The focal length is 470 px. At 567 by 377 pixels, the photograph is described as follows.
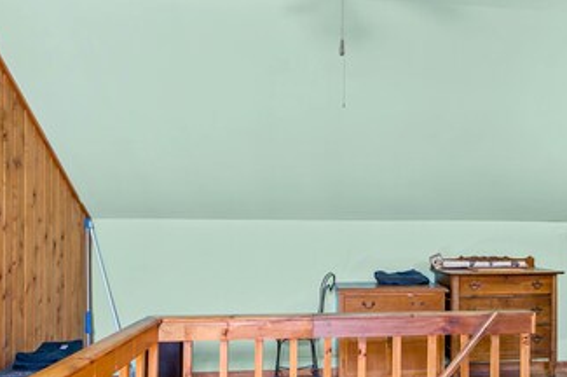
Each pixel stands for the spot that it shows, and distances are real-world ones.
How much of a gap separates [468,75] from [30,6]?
7.99ft

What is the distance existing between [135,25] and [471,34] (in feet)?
6.11

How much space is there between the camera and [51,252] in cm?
339

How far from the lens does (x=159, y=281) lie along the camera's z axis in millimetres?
3909

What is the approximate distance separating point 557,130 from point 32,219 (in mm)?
3546

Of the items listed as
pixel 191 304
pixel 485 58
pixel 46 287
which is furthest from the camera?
pixel 191 304

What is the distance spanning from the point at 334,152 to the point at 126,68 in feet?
4.52

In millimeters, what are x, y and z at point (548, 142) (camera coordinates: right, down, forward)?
(1933, -336, 3172)

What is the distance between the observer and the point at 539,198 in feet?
11.7

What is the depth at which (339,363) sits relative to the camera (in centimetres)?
331

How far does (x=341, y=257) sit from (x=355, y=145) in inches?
42.9

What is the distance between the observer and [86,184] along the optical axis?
12.0ft

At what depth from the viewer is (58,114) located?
3.18 metres

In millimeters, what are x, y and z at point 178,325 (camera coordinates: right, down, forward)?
(-416, 571, 1954)

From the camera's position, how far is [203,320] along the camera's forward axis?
196 cm

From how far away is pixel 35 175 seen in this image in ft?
10.7

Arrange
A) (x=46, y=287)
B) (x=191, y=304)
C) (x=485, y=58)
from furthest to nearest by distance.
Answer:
(x=191, y=304) → (x=46, y=287) → (x=485, y=58)

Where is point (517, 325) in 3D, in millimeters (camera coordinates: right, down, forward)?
(1057, 618, 1920)

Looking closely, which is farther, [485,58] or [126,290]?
[126,290]

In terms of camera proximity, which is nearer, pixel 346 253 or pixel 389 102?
pixel 389 102

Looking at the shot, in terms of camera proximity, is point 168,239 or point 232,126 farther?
point 168,239

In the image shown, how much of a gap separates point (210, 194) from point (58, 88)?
117cm

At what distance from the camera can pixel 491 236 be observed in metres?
3.85
